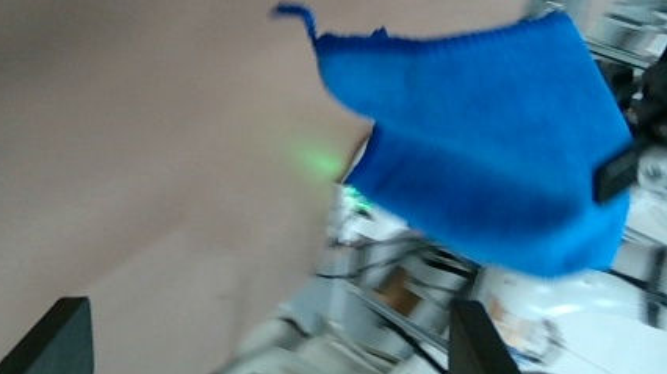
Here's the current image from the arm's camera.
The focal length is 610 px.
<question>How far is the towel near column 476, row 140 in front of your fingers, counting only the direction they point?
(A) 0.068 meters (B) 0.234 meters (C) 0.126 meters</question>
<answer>(C) 0.126 meters</answer>
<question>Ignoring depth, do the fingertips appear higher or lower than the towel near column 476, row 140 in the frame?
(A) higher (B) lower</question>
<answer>(B) lower</answer>
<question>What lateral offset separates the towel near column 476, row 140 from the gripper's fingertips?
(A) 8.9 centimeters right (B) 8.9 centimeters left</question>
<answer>(A) 8.9 centimeters right</answer>
